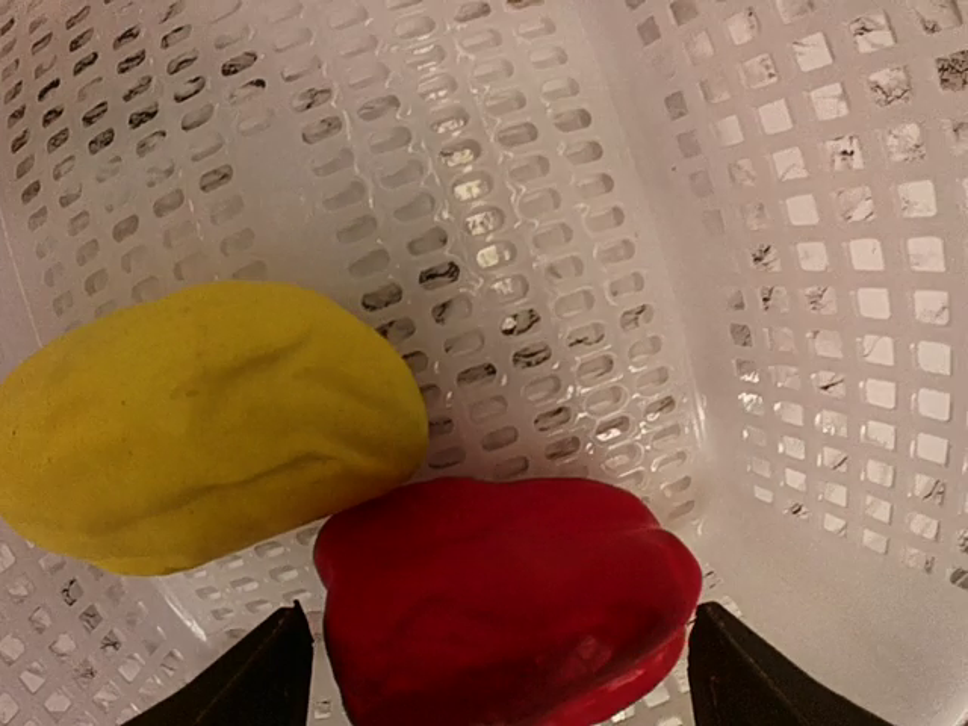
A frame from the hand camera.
Assuming camera axes x right, y down, z forward, what's the position vector of the red pepper with respect to the gripper fingertips, in inches?
Answer: (0.2, -0.4, -0.2)
